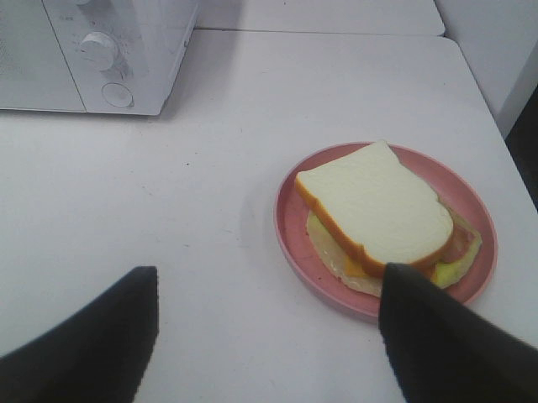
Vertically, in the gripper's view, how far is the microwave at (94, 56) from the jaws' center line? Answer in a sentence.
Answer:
Relative to where the jaws point in the wrist view, the microwave is 40 mm up.
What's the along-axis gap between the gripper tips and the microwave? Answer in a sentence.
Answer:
The remaining forward travel before the fingers are even with the microwave is 367 mm.
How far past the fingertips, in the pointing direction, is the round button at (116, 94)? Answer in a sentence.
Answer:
The approach depth from the fingertips to the round button at (116, 94) is about 412 mm.
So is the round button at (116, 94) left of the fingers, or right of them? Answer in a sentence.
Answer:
With the gripper as reference, the round button at (116, 94) sits to the left.
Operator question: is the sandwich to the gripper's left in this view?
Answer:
No
